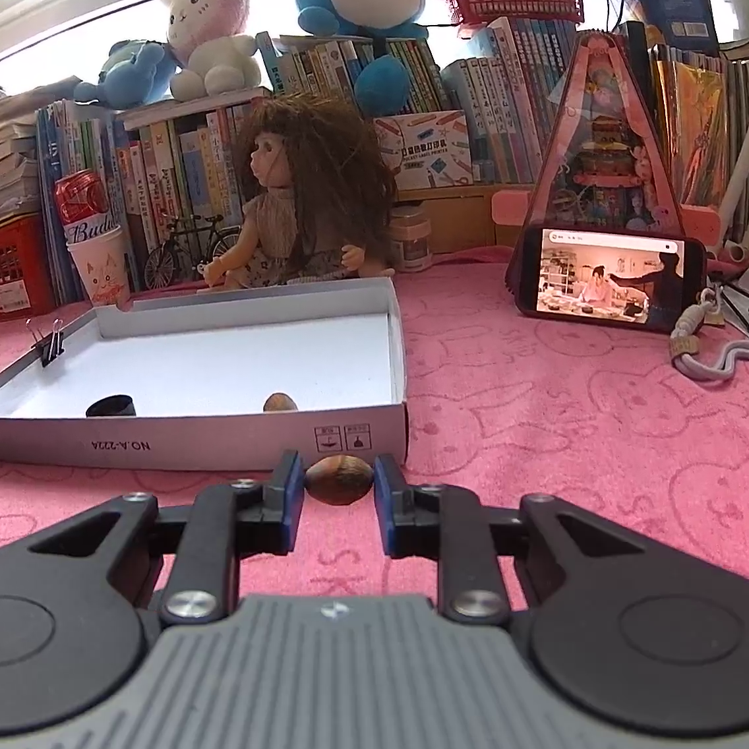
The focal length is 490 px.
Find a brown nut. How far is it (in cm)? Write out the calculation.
Pixel: (340, 480)
Endpoints: (339, 453), (339, 506)
Apparent size = 506 - 453 = 53 px
True size ≈ 1.6 cm
Depth = focal length · true size / apparent size = 490 · 1.6 / 53 = 14.8 cm
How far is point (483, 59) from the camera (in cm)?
53.4
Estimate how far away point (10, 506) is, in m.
0.226
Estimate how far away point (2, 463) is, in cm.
26.5
